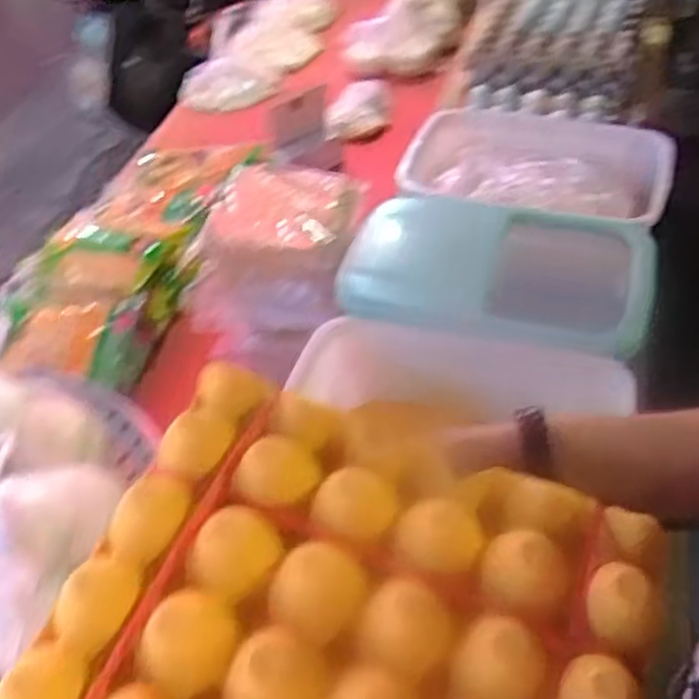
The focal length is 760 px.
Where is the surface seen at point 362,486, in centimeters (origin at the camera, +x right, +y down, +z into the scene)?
(0.7, 7.6, 42.5)

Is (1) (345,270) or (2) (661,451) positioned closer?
(2) (661,451)

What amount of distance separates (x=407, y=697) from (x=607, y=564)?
0.423ft

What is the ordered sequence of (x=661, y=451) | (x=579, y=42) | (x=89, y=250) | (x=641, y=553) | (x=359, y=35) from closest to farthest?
(x=641, y=553), (x=661, y=451), (x=89, y=250), (x=579, y=42), (x=359, y=35)

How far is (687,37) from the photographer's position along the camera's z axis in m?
2.091

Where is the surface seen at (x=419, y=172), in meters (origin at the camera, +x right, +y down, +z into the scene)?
(0.100, -0.251, 1.081)

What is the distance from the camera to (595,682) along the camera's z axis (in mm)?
356

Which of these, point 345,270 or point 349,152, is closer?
point 345,270

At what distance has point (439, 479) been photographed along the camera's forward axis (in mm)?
435

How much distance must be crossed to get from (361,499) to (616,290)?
53.2 cm

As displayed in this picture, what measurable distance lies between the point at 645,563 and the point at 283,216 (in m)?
0.701

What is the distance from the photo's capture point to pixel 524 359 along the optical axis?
2.781ft

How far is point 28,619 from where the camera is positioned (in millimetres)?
719

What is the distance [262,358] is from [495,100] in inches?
26.95

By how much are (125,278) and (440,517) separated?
35.31 inches

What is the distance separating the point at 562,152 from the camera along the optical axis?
3.491ft

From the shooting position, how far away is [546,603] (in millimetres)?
389

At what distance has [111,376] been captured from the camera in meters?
1.117

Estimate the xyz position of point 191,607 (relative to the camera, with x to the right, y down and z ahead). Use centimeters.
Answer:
(-8.1, 13.2, 39.4)

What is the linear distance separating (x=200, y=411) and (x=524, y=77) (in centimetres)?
116.7

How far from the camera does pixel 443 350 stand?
0.868m

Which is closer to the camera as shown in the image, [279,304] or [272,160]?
[279,304]

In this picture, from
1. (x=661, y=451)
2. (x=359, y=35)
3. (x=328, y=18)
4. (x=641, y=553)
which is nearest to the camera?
(x=641, y=553)
